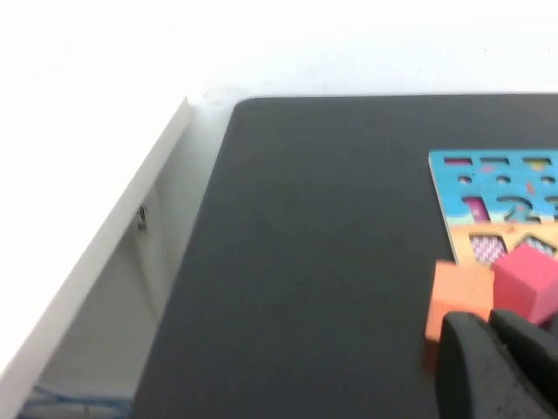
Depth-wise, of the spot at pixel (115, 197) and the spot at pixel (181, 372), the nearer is the spot at pixel (181, 372).
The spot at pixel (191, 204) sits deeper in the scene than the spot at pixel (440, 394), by 618 millimetres.
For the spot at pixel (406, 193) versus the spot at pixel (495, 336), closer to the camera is the spot at pixel (495, 336).
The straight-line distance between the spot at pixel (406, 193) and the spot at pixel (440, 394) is 355 millimetres.
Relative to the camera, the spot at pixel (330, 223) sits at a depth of 426 millimetres.
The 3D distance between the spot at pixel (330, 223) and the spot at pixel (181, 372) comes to 172 millimetres.
